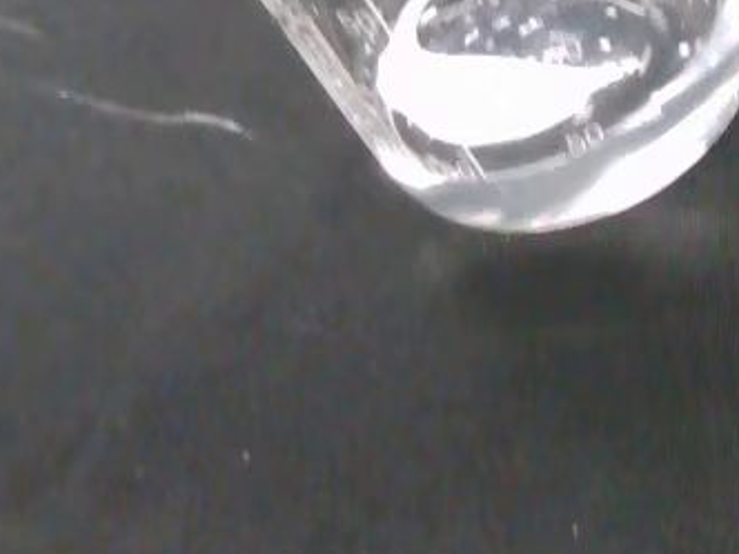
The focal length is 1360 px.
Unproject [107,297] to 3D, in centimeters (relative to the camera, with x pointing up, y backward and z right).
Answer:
(-0.4, -25.6, -5.0)

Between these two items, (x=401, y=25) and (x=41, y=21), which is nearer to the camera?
(x=401, y=25)

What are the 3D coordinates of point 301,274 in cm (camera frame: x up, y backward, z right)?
(0.0, -23.7, -1.2)

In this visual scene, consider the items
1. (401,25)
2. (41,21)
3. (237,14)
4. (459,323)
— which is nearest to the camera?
(401,25)

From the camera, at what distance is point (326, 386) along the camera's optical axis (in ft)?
0.728

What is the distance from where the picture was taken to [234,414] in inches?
8.94

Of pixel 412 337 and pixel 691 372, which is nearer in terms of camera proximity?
pixel 691 372

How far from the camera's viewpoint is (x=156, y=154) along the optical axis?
27.2 cm

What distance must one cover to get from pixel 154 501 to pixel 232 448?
0.052ft

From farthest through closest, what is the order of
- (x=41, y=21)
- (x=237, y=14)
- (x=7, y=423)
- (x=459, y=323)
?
(x=41, y=21) > (x=237, y=14) > (x=7, y=423) > (x=459, y=323)

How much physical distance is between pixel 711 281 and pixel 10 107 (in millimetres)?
170

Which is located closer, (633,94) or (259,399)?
(633,94)

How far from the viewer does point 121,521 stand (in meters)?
0.226

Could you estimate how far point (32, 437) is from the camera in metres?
0.245

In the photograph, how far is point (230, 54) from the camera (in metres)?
0.279

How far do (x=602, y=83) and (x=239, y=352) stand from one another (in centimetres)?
7.8

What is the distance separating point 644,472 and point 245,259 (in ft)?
0.279

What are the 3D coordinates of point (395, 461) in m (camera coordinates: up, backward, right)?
(-0.028, -0.209, 0.004)

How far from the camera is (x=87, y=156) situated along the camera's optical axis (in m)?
0.282

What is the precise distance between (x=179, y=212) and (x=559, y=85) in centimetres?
9.0

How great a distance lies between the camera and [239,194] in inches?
10.04

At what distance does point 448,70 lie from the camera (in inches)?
7.66
